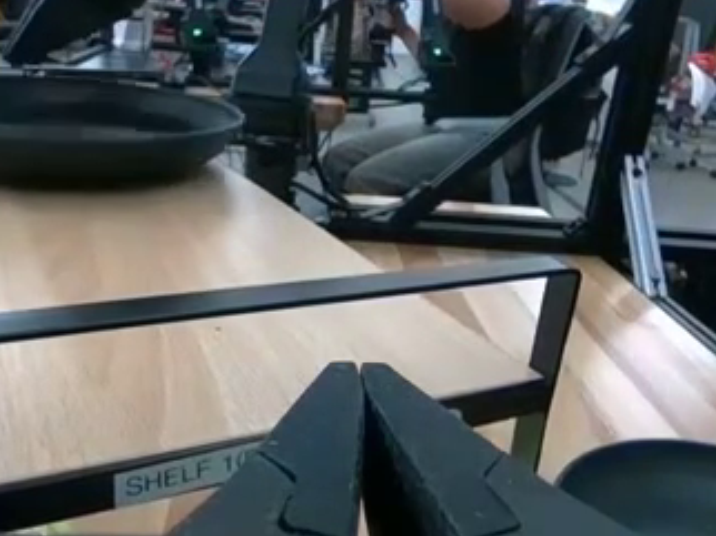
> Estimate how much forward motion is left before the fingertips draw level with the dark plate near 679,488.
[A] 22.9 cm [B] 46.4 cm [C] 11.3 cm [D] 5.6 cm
[A] 22.9 cm
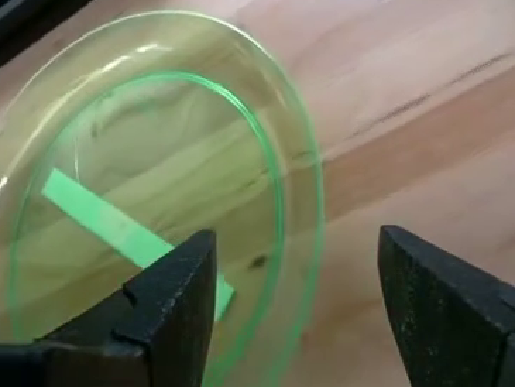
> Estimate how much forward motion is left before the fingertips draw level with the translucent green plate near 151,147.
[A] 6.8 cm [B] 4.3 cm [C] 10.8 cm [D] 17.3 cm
[A] 6.8 cm
